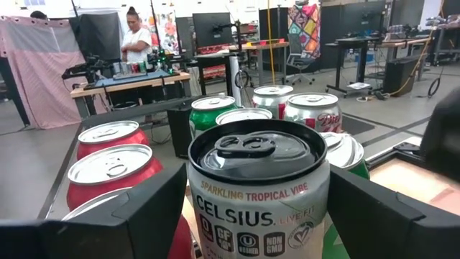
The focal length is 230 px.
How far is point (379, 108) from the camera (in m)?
3.27
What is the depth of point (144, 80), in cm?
251.2
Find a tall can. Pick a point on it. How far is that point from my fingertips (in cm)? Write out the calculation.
Where the fingertips would meet: at (253, 172), depth ≈ 11.0 cm
Tall can: at (258, 190), depth ≈ 7.5 cm
Ahead = object depth − fingertip depth = 7.5 − 11.0 = -3.5 cm
Right of the fingertips ≈ -0.2 cm
Down from the fingertips ≈ 0.0 cm
Total distance = √(ahead² + right² + down²) = √((-3.5)² + (-0.2)² + 0.0²) = 3.5 cm
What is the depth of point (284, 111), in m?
0.27
